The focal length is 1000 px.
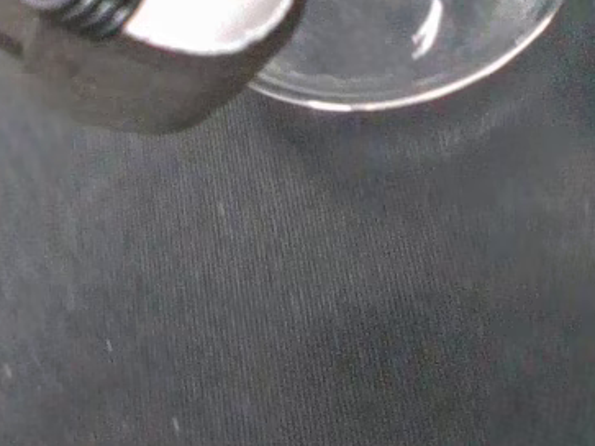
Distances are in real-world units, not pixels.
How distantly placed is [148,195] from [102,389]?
0.033 meters

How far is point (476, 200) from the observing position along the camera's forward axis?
0.490 feet

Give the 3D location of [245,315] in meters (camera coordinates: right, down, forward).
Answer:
(-0.008, 0.013, 0.144)

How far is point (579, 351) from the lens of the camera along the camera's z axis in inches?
5.30

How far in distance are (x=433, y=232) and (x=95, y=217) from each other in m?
0.053

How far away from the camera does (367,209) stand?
0.151m

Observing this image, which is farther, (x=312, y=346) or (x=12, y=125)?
(x=12, y=125)

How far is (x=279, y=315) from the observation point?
0.143 m

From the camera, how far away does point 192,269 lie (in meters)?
0.150

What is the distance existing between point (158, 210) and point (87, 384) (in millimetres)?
30

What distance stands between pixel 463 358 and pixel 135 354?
0.153ft

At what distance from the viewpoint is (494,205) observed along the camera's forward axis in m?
0.148

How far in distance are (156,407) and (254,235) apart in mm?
30

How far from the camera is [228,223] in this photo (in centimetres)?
15.3

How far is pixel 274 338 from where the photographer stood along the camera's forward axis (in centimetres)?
14.1

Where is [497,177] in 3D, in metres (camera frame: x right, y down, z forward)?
(0.030, -0.007, 0.151)

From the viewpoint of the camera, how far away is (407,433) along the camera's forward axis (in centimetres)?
13.1

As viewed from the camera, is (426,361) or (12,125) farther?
(12,125)

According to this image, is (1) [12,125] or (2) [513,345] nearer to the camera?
(2) [513,345]

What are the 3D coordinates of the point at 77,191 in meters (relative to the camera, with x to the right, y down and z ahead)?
(-0.035, -0.005, 0.162)

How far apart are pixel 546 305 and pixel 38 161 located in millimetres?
85
